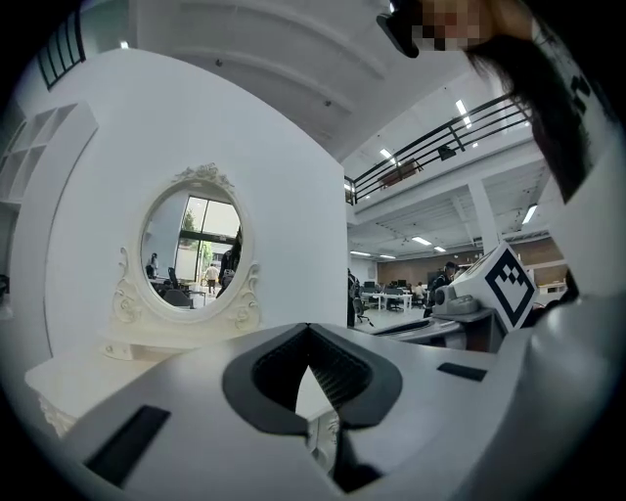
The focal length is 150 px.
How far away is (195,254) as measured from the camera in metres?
0.557

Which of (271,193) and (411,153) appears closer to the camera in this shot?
(271,193)

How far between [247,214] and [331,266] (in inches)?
22.14

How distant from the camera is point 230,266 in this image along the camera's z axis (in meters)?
0.616

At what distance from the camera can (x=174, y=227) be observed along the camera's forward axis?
1.692 ft

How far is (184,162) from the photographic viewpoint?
0.511 meters

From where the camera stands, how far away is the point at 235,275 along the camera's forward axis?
0.590 m

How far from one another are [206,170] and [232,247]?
0.379 metres

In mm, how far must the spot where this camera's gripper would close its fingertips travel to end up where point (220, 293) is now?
617

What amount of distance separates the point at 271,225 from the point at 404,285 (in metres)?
6.266

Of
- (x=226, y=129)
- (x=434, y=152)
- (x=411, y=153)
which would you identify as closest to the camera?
(x=226, y=129)

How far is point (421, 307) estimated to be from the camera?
4862 mm

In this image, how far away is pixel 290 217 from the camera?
80.3 cm

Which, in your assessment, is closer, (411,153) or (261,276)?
(261,276)

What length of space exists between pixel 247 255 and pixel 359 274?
16.699 feet

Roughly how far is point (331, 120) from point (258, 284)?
523.3 centimetres

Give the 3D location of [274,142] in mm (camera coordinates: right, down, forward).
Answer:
(-235, -699, 816)

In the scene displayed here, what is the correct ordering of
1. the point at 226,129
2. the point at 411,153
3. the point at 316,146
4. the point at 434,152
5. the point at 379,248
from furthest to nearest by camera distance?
the point at 379,248
the point at 411,153
the point at 434,152
the point at 316,146
the point at 226,129

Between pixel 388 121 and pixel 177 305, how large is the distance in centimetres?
481.6

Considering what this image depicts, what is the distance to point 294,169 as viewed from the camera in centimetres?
86.7

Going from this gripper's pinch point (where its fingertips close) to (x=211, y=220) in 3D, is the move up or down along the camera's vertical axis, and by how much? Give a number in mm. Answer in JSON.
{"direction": "up", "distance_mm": 191}

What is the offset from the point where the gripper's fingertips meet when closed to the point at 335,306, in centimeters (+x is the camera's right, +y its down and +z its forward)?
(15.1, 30.4, 77.6)

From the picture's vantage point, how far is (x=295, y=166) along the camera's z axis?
0.876m

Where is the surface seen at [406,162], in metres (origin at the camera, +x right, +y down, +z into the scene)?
(1.989, -1.816, 2.484)

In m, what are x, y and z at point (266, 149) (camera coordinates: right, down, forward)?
(-0.269, -0.617, 0.778)

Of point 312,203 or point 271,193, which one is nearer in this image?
point 271,193

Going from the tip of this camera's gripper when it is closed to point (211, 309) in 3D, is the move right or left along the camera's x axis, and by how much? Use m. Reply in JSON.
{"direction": "left", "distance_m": 0.411}
